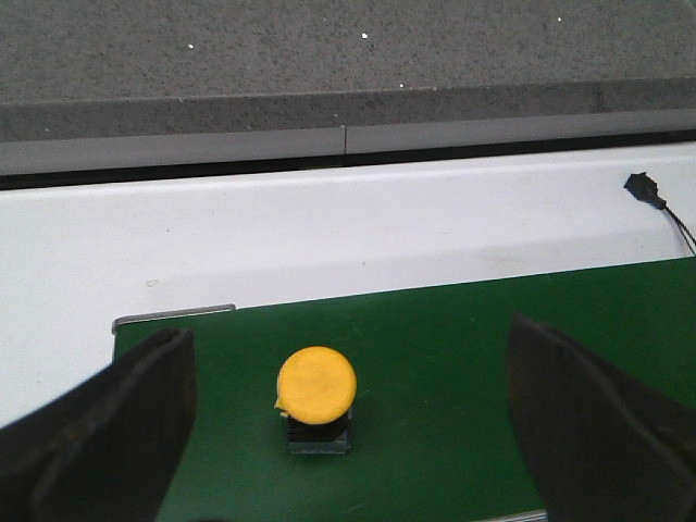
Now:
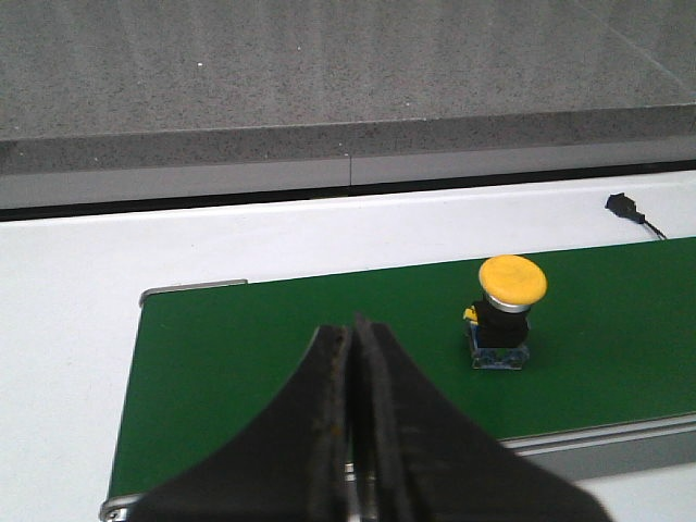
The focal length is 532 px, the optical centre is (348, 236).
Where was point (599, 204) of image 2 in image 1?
[619, 184]
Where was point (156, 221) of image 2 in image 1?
[124, 196]
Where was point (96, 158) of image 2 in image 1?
[47, 128]
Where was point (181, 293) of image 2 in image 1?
[157, 322]
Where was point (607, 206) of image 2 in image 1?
[626, 186]
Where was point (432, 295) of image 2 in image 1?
[440, 327]
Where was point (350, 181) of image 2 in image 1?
[346, 149]
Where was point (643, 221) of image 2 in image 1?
[663, 207]
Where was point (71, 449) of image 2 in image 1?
hidden
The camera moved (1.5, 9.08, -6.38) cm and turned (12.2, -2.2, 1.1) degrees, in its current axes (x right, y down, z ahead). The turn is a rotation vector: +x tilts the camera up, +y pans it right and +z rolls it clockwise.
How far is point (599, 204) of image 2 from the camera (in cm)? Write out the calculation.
Same point in image 1: (619, 184)
Lens distortion: small
Without the rotation = (619, 184) rotated by (-12.2, 2.2, -1.1) degrees = (646, 292)
Shift in y = 292 - 204 = 88 px
Pixels from centre = 292 - 236 = 56 px
Depth = (focal length · move down - pixels from centre · move ahead) / shift = (532 · 9.08 - 56 · (-6.38)) / 88 = (4830.56 - (-357.28)) / 88 = 5187.84 / 88 = 59.0 cm
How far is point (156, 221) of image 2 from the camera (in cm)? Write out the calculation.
Same point in image 1: (124, 196)
Lens distortion: small
Without the rotation = (124, 196) rotated by (-12.2, 2.2, -1.1) degrees = (147, 314)
Shift in y = 314 - 221 = 93 px
Pixels from centre = 314 - 236 = 78 px
Depth = (focal length · move down - pixels from centre · move ahead) / shift = (532 · 9.08 - 78 · (-6.38)) / 93 = (4830.56 - (-497.64)) / 93 = 5328.2 / 93 = 57.3 cm
